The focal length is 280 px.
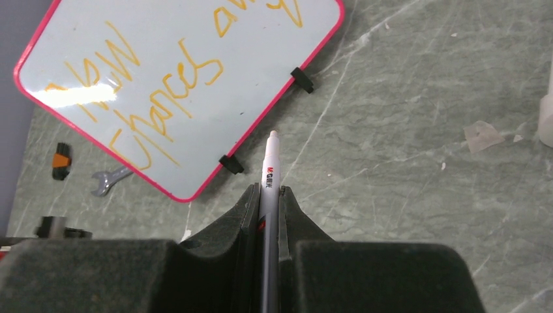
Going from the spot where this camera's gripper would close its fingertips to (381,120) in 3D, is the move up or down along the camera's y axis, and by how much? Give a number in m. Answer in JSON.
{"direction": "up", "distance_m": 0.061}

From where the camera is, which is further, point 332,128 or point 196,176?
point 196,176

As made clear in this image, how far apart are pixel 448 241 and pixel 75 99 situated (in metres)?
0.48

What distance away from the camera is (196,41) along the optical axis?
0.35m

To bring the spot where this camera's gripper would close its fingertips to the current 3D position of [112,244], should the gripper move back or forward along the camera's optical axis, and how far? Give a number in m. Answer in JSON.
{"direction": "back", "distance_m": 0.115}

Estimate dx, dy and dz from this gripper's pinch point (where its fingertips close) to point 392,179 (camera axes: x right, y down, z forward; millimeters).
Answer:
(136, 10, 183)

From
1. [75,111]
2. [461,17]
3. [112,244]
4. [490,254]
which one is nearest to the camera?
[112,244]

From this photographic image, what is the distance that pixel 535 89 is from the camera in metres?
0.29

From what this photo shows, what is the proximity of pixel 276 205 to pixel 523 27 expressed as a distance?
1.183 ft

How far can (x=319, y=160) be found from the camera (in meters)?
0.37

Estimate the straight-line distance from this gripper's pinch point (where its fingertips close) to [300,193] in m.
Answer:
0.23

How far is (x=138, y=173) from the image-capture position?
0.40 m

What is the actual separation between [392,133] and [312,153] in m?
0.10

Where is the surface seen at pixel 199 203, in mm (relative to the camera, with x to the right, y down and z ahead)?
(-127, 74, 436)

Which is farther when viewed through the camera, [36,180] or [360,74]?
[36,180]

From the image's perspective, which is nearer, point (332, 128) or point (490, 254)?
point (490, 254)

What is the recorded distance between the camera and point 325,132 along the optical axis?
371mm

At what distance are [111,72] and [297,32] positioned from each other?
24.2 cm

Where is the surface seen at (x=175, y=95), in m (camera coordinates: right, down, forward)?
(-0.140, -0.078, 0.370)

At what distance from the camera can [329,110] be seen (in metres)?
0.37

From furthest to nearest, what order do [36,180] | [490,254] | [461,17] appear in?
[36,180] > [461,17] > [490,254]

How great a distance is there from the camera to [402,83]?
34.1 cm

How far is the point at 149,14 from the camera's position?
34.2 centimetres

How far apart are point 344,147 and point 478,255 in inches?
7.18

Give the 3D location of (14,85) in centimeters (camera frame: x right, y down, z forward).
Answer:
(-61.6, -16.0, 64.5)

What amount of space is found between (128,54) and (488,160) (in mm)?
438

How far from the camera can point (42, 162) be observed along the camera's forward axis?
61.6 centimetres
